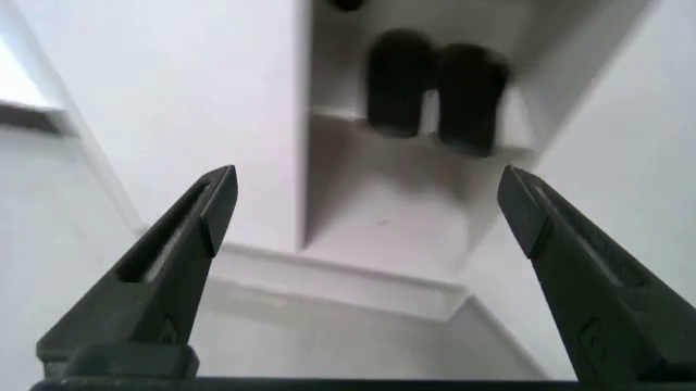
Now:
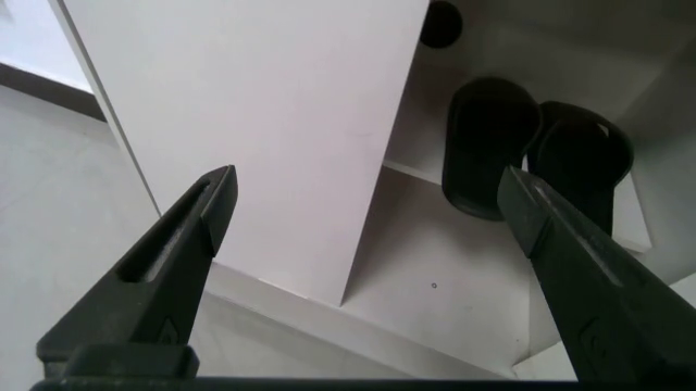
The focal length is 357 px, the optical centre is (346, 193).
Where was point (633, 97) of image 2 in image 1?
[515, 31]
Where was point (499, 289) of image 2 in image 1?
[439, 216]
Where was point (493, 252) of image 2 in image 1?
[430, 188]
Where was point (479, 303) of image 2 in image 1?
[423, 230]
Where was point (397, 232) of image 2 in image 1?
[344, 185]
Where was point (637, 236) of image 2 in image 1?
[525, 136]
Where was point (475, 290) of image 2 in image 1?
[419, 221]
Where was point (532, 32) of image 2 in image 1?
out of view
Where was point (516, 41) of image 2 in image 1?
out of view
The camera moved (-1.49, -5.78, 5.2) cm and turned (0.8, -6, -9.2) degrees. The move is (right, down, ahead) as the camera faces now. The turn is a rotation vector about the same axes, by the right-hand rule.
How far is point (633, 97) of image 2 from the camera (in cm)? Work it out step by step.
Match in image 1: (515, 31)
Lens distortion: small
With the camera's turn undone = (515, 31) rotated by (-0.8, 6, 9.2) degrees = (587, 61)
Parallax in x = 587 - 633 = -46 px
Pixels from centre = 587 - 346 = 241 px
Depth = (focal length × move right - pixels from centre × move ahead) / parallax = (357 × (-1.49) - 241 × 5.2) / (-46) = (-531.93 - 1253.2) / (-46) = -1785.13 / (-46) = 38.8 cm
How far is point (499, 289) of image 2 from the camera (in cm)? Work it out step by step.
Match in image 1: (439, 216)
Lens distortion: small
With the camera's turn undone = (439, 216) rotated by (-0.8, 6, 9.2) degrees = (475, 240)
Parallax in y = 240 - 289 = -49 px
Pixels from centre = 240 - 193 = 47 px
Depth = (focal length × move down - pixels from centre × move ahead) / parallax = (357 × (-5.78) - 47 × 5.2) / (-49) = (-2063.46 - 244.4) / (-49) = -2307.86 / (-49) = 47.1 cm
